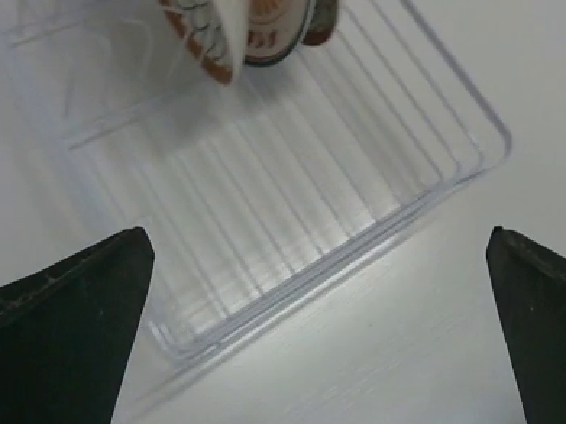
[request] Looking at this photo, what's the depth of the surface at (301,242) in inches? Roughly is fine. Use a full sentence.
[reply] The surface at (301,242) appears at a camera distance of 19 inches.
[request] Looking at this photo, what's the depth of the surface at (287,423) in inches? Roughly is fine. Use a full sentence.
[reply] The surface at (287,423) appears at a camera distance of 18 inches.
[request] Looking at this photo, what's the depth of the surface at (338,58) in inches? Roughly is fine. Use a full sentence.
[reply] The surface at (338,58) appears at a camera distance of 22 inches.
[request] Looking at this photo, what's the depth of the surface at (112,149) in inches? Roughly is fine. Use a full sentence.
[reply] The surface at (112,149) appears at a camera distance of 19 inches.
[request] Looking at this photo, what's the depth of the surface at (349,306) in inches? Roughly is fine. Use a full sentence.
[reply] The surface at (349,306) appears at a camera distance of 19 inches.
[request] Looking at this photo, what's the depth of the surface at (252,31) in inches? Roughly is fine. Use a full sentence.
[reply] The surface at (252,31) appears at a camera distance of 19 inches.
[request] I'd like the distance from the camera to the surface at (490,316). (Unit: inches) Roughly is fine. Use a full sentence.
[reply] The distance from the camera to the surface at (490,316) is 20 inches.
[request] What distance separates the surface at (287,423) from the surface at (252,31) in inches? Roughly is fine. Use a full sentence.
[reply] Measured in 3D, the distance from the surface at (287,423) to the surface at (252,31) is 13 inches.
